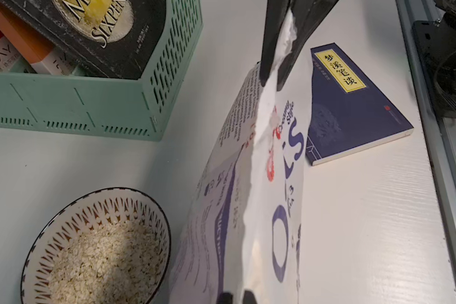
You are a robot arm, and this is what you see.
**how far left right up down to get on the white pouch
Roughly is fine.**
0 centimetres to the right, then 2 centimetres up.

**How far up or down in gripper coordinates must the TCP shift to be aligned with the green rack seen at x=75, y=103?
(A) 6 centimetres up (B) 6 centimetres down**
B

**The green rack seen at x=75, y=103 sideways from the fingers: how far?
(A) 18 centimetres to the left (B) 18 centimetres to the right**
A

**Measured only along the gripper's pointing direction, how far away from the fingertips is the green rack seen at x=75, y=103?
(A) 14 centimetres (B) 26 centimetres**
B

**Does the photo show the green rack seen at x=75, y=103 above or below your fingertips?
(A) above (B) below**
A

